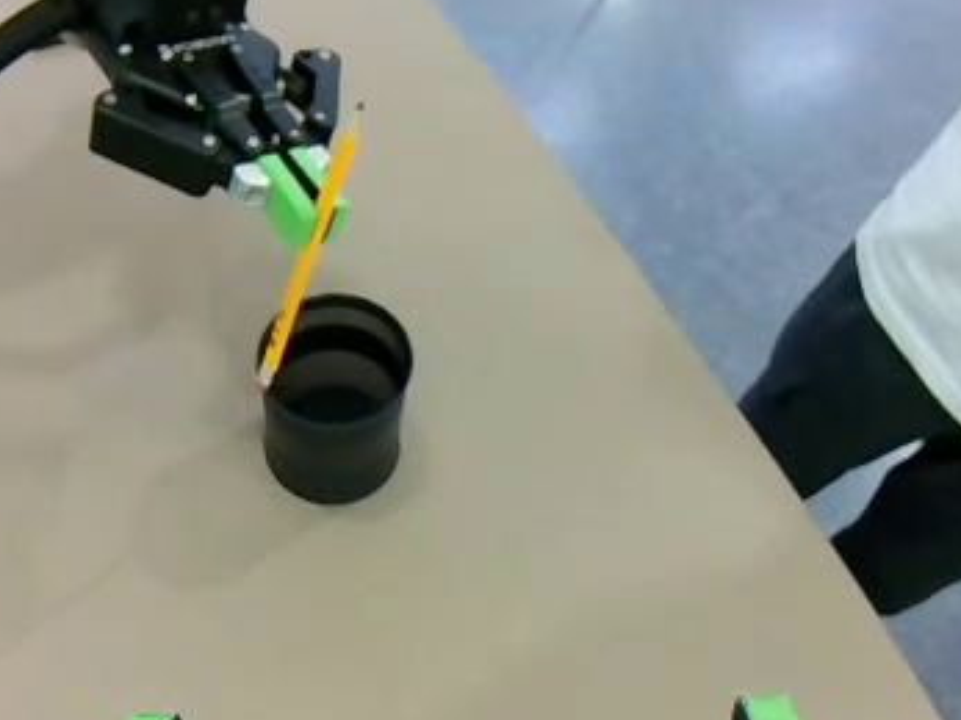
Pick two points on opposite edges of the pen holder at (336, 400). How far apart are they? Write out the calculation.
True span: about 12.2 cm
Edges: (321, 503), (349, 297)
Apparent span = sqrt((349 - 321)^2 + (503 - 297)^2) = 208 px
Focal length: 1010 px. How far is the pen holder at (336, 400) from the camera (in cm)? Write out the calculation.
Distance = focal length * true span / apparent span = 1010 * 12.2 / 208 = 59.2 cm
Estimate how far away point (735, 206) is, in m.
2.033
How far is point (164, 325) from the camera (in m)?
0.636
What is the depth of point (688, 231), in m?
1.981
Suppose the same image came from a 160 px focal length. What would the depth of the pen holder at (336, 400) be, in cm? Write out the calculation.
Distance = focal length * true span / apparent span = 160 * 12.2 / 208 = 9.4 cm
